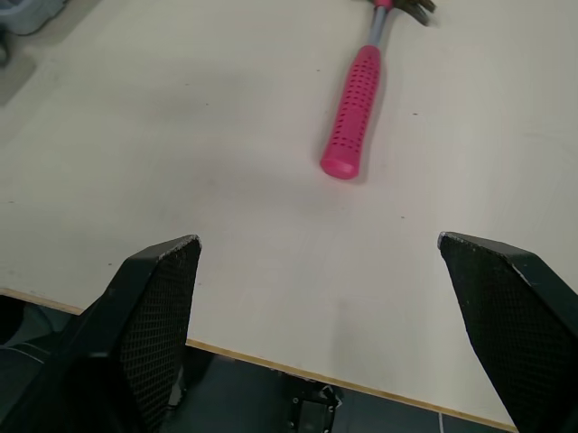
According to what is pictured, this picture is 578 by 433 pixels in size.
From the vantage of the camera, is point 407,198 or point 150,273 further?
point 407,198

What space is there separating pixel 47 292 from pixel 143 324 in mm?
151

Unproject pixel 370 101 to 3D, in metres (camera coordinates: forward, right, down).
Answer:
(0.210, 0.047, -0.070)

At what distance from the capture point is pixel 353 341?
17.0 cm

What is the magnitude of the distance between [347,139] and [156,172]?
11.0 centimetres

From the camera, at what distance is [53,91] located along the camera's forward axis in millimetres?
216

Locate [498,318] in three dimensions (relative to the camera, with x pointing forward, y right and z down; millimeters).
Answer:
(75, 45, 22)

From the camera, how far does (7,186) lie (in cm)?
19.5

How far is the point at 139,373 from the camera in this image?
0.201 feet

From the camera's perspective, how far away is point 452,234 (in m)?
0.100

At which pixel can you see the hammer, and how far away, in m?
[354, 112], 0.205 m

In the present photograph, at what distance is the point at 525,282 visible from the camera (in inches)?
2.65

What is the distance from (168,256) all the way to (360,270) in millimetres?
121

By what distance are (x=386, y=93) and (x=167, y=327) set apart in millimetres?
200

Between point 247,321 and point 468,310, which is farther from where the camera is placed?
point 247,321

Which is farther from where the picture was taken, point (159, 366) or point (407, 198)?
point (407, 198)

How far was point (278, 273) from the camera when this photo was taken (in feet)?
0.594

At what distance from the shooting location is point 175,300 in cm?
8.1
